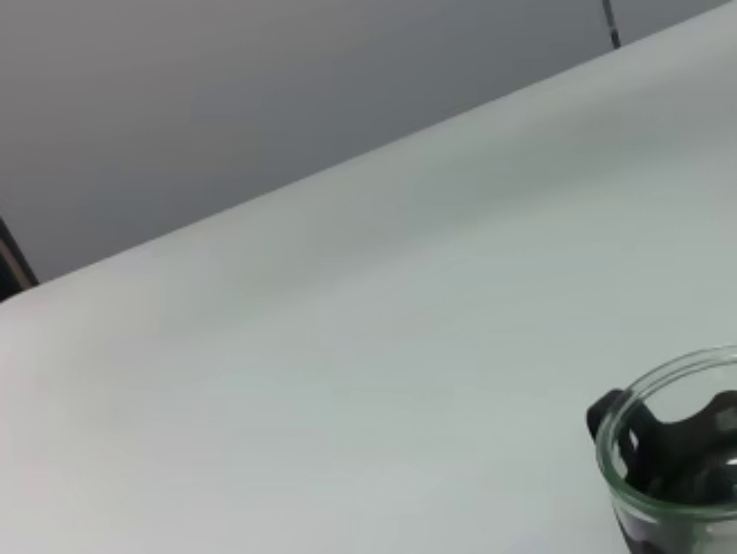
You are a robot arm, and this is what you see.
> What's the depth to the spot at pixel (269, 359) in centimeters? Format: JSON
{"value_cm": 58.8}
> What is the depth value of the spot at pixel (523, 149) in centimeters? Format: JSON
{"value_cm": 67.0}
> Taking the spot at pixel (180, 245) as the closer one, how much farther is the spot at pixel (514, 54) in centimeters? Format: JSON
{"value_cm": 12.2}
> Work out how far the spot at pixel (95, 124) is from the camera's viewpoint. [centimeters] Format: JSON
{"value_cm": 84.2}
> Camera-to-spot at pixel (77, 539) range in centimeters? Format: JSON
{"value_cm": 52.9}
